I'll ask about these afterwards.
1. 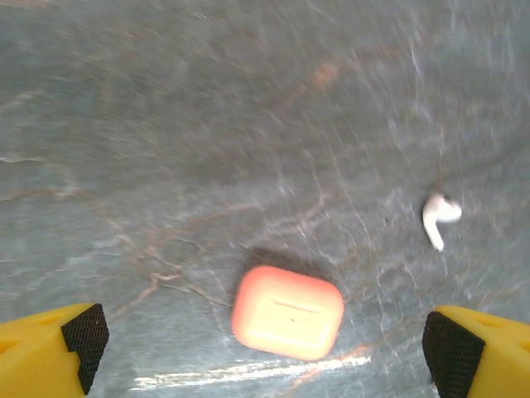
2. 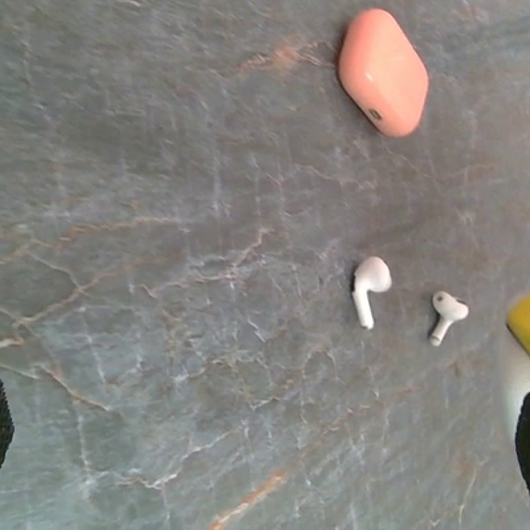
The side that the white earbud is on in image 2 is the right.
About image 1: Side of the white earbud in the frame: right.
